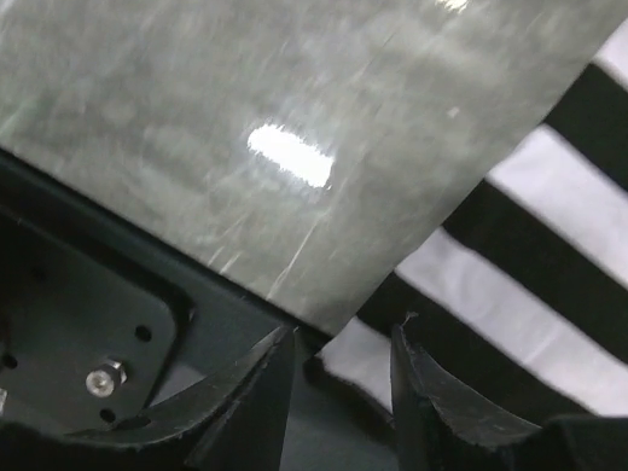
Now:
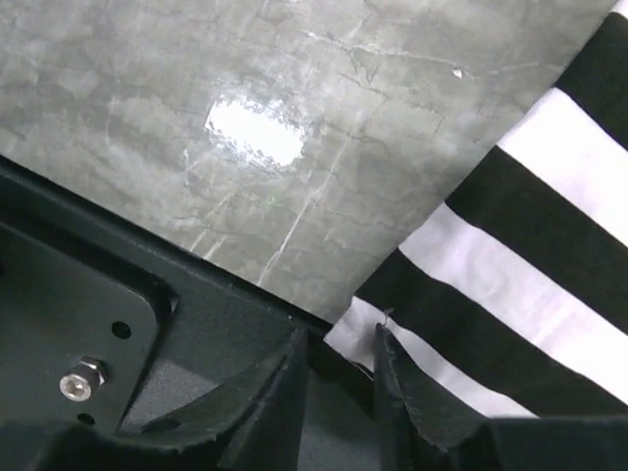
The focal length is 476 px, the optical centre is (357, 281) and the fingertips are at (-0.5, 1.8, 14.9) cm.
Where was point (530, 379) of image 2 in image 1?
[521, 397]
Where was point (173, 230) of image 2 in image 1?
[194, 245]
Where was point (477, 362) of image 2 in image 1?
[471, 379]
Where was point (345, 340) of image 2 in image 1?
[339, 353]
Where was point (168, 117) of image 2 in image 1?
[194, 145]
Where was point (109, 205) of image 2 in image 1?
[139, 221]
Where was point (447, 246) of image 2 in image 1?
[442, 269]
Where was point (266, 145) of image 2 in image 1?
[280, 171]
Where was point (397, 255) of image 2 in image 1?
[395, 275]
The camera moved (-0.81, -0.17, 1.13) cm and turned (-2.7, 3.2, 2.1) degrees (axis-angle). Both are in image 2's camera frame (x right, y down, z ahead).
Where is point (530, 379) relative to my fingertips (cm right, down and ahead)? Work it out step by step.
Same point in image 1: (521, 397)
Lens distortion: small
Without the rotation = (521, 397) rotated by (2.7, -3.2, -2.1) degrees = (494, 366)
Disparity in x = 494 - 530 = -36 px
Pixels from centre = 494 - 357 = 137 px
Depth = (focal length × move right - pixels from centre × move ahead) / disparity = (476 × (-0.81) - 137 × 1.13) / (-36) = (-385.56 - 154.81) / (-36) = -540.37 / (-36) = 15.0 cm
Right of the camera = (x - centre x) × depth / focal length = (530 - 357) × 15.0 / 476 = 5.5 cm
Down from the camera = (y - centre y) × depth / focal length = (379 - 281) × 15.0 / 476 = 3.1 cm
Offset = (right, down, depth) - fingertips = (5.5, 3.1, 15.0) - (-0.5, 1.8, 14.9) = (6.0, 1.3, 0.1) cm
Is that point where the fingertips would close? no
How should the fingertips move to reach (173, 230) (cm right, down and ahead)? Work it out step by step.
Same point in image 1: (194, 245)
Lens distortion: small
Without the rotation = (194, 245) rotated by (2.7, -3.2, -2.1) degrees = (161, 228)
Disparity in x = 161 - 173 = -12 px
Pixels from centre = 161 - 357 = -196 px
Depth = (focal length × move right - pixels from centre × move ahead) / disparity = (476 × (-0.81) - (-196) × 1.13) / (-12) = (-385.56 - (-221.48)) / (-12) = -164.08 / (-12) = 13.7 cm
Right of the camera = (x - centre x) × depth / focal length = (173 - 357) × 13.7 / 476 = -5.3 cm
Down from the camera = (y - centre y) × depth / focal length = (230 - 281) × 13.7 / 476 = -1.5 cm
Offset = (right, down, depth) - fingertips = (-5.3, -1.5, 13.7) - (-0.5, 1.8, 14.9) = (-4.8, -3.3, -1.2) cm
Is that point where the fingertips would close? no
